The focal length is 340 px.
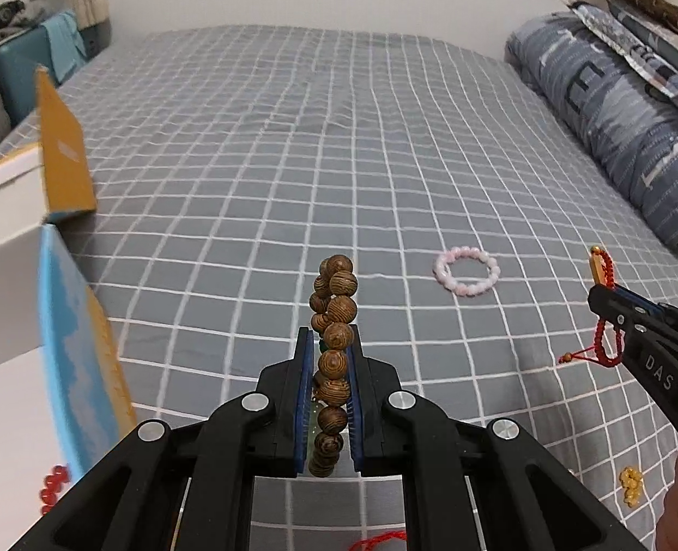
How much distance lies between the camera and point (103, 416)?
145 millimetres

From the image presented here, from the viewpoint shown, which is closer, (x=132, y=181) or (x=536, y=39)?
(x=132, y=181)

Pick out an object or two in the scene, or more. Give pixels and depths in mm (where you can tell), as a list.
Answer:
- pink bead bracelet [466, 271]
- brown wooden-bead bracelet [337, 302]
- grey checked bed [274, 147]: 474 mm

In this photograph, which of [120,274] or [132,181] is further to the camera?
[132,181]

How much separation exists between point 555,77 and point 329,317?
999 millimetres

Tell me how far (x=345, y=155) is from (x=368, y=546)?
473 millimetres

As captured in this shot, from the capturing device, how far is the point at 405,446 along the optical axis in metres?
0.07

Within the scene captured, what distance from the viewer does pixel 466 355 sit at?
0.893 feet

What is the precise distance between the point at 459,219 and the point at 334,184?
0.17m

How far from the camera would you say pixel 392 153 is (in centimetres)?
49.6

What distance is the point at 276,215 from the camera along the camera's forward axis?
36.8 cm

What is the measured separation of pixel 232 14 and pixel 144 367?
3.573 feet

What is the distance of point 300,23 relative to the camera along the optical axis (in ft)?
2.76

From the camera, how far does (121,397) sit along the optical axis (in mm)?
197

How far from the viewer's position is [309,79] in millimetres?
674

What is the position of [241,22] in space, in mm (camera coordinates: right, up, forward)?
(-308, 815, 820)

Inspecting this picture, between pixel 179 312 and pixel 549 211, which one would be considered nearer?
pixel 179 312

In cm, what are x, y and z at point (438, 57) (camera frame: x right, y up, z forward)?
(30.1, 63.6, 80.4)
